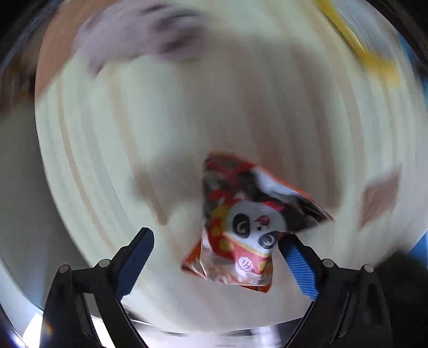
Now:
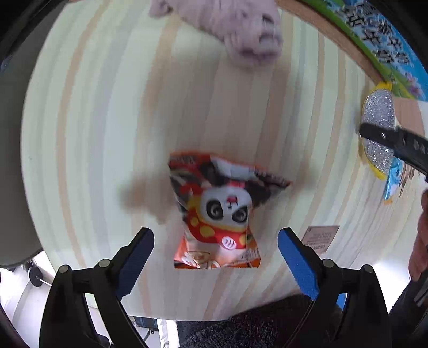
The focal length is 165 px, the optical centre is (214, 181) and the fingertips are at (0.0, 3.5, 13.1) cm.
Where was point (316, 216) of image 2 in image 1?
[367, 165]
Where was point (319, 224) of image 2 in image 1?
[376, 175]
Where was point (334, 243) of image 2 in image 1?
[403, 193]
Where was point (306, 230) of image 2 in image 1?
[363, 193]
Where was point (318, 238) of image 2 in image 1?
[381, 199]
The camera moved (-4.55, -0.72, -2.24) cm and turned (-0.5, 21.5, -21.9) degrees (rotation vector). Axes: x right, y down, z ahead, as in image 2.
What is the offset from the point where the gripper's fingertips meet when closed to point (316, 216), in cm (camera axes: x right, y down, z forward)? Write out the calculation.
Same point in image 1: (367, 165)
Lens distortion: too large to triangulate
Estimated depth ≈ 14.3 cm
Right of the camera ≈ 10.5 cm
Down from the camera ≈ 3.5 cm
Offset = (right, down, depth) - fingertips = (10.5, 3.5, 14.3) - (0.0, 3.5, 13.1) = (10.5, 0.0, 1.2) cm
Would the fingertips close on that exact spot? no
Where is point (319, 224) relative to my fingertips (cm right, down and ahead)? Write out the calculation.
Same point in image 1: (376, 175)
Lens distortion: too large to triangulate
Estimated depth ≈ 15.0 cm
Right of the camera ≈ 11.5 cm
Down from the camera ≈ 4.7 cm
Offset = (right, down, depth) - fingertips = (11.5, 4.7, 15.0) - (0.0, 3.5, 13.1) = (11.5, 1.2, 1.9) cm
Would the fingertips close on that exact spot? no
